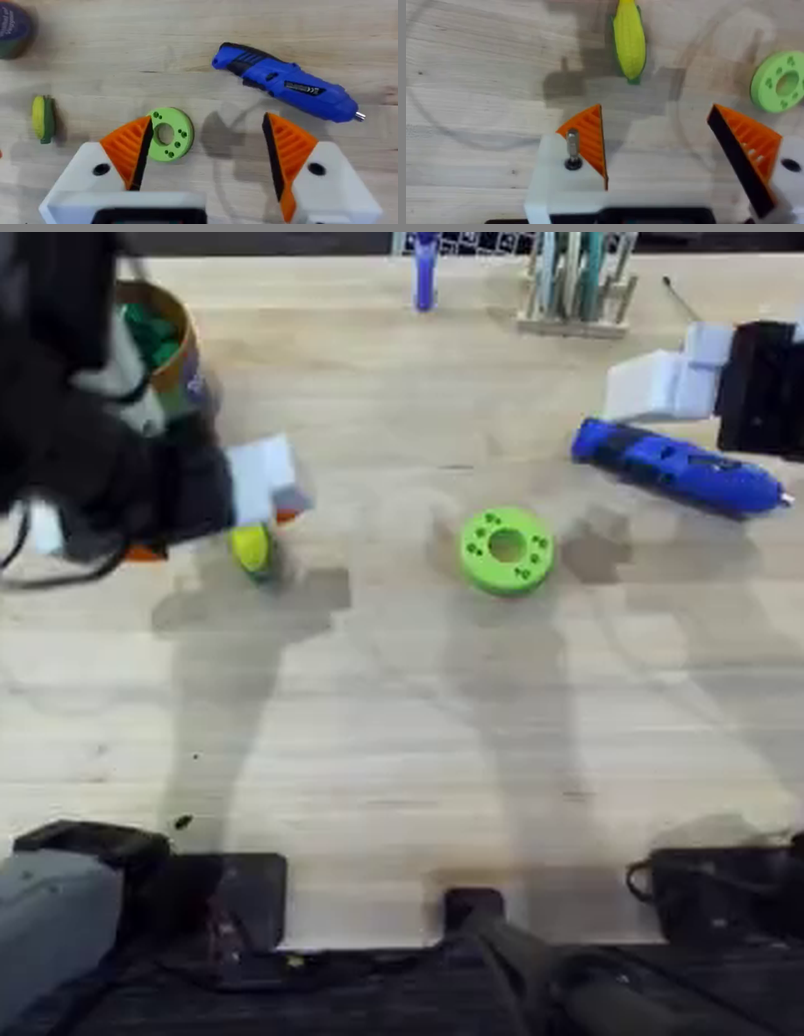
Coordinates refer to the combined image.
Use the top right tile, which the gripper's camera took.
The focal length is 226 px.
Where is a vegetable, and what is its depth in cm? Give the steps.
Pixel: (629, 40)
Opposite edges: (614, 44), (645, 40)
Size in pixels = sqrt((645 - 614)^2 + (44 - 40)^2) = 31 px
True size ≈ 3.7 cm
Distance from the camera = focal length * true size / size in pixels = 226 * 3.7 / 31 = 27.0 cm
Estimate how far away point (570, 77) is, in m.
0.286
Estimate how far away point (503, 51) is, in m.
0.262
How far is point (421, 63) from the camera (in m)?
0.249
